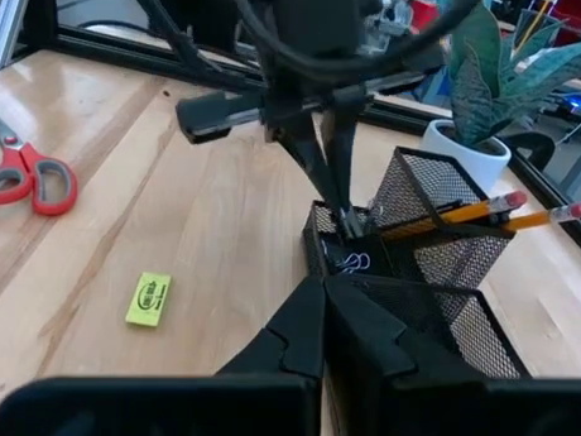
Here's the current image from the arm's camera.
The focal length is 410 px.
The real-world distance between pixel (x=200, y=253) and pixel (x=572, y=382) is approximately 0.303 meters.
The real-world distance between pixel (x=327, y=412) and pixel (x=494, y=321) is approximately 0.116 meters.
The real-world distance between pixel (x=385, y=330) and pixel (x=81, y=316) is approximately 0.236 meters.
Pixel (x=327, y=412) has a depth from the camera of 0.242 meters.
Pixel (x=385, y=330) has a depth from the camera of 0.072 meters.
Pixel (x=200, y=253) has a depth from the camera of 0.323 meters.
